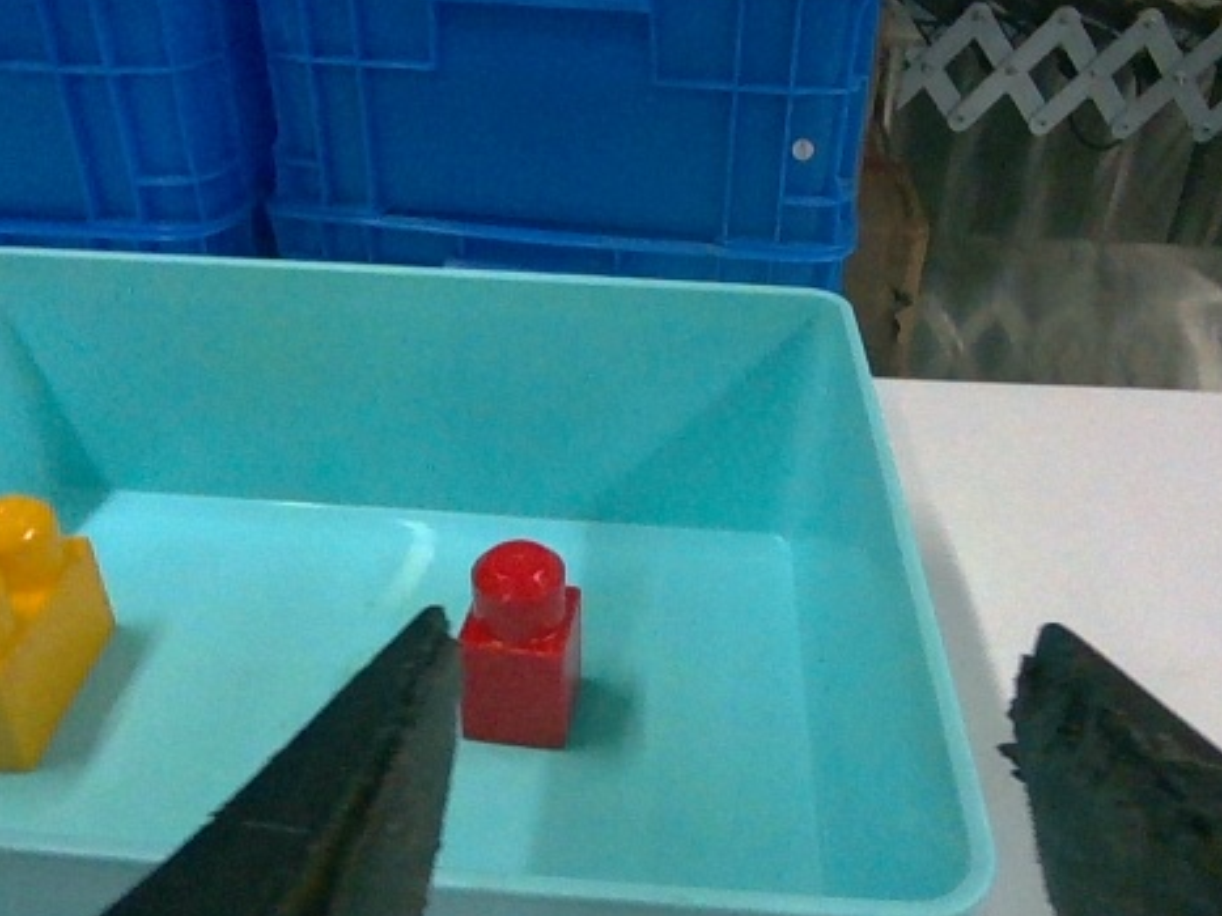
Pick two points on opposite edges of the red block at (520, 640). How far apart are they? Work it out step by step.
True size ≈ 6.0 cm
Edges: (520, 540), (520, 744)
Apparent size = 744 − 540 = 204 px
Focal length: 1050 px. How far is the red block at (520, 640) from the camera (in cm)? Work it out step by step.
Depth = focal length × true size / apparent size = 1050 × 6.0 / 204 = 30.9 cm
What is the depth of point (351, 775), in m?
0.075
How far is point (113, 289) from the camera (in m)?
0.374
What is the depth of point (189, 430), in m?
0.398
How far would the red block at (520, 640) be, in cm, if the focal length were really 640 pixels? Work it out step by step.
Depth = focal length × true size / apparent size = 640 × 6.0 / 204 = 18.8 cm
